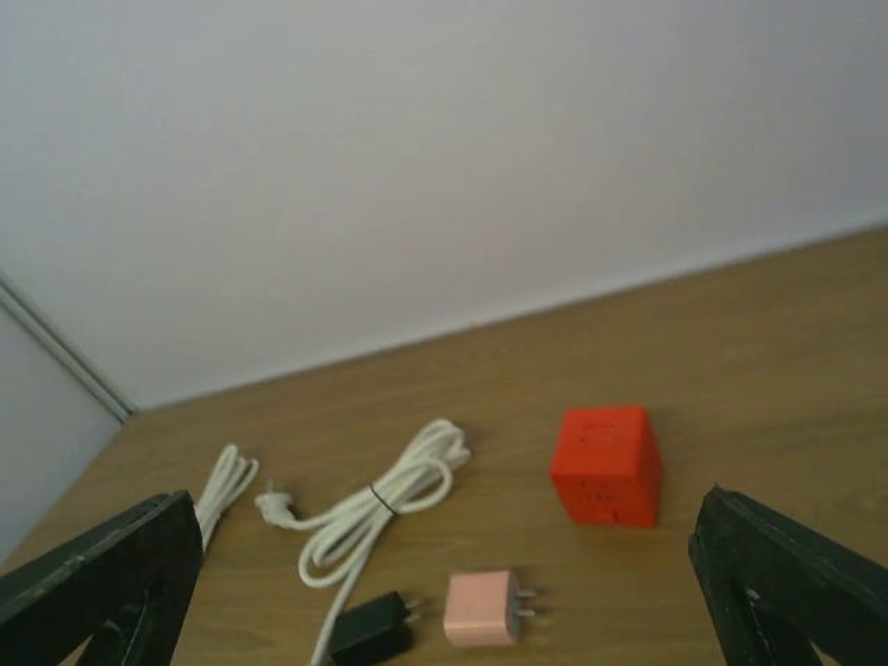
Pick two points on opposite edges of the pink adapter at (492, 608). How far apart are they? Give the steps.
Real size ≈ 4.8 cm
Edges: (446, 610), (521, 607)
Size in pixels = √((521 − 446)² + (610 − 607)²) = 75 px
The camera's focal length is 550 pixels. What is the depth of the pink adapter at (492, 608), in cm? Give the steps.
Distance from the camera = focal length × real size ÷ size in pixels = 550 × 4.8 ÷ 75 = 35.2 cm
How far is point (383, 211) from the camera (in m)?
0.619
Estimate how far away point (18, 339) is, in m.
0.820
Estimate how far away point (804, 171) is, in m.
0.512
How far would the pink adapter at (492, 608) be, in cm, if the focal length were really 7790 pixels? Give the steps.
Distance from the camera = focal length × real size ÷ size in pixels = 7790 × 4.8 ÷ 75 = 498.6 cm
